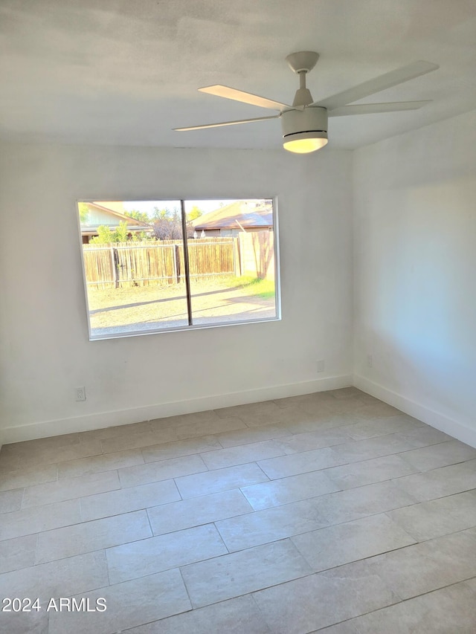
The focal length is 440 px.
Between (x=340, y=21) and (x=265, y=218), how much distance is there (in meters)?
2.50

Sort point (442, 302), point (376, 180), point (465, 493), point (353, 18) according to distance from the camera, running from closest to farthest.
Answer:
1. point (353, 18)
2. point (465, 493)
3. point (442, 302)
4. point (376, 180)

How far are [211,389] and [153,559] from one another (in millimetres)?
2002

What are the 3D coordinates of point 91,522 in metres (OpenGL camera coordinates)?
(-0.85, -1.19, -2.54)

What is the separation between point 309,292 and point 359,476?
1.93m

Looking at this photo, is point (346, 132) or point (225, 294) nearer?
point (346, 132)

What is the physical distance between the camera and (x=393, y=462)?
120 inches

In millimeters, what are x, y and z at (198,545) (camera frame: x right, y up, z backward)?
(-206, -1208, -2311)

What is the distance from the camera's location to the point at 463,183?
3117 mm

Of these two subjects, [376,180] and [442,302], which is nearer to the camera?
[442,302]

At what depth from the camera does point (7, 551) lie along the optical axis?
7.56 feet

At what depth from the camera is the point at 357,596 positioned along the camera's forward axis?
6.37 ft

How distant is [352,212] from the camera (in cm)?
438

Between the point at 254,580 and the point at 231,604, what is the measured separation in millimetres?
171

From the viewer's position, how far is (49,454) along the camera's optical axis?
338 cm

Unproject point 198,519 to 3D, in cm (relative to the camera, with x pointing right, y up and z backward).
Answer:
(-23, -117, -253)

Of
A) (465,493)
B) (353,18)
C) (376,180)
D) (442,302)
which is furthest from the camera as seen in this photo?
(376,180)

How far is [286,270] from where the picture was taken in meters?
4.22

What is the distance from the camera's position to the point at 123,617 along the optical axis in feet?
6.17

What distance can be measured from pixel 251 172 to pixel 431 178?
1.52m

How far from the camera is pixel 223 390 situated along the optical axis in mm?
4180

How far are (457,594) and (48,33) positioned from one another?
2864 mm

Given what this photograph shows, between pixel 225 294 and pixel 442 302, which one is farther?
pixel 225 294
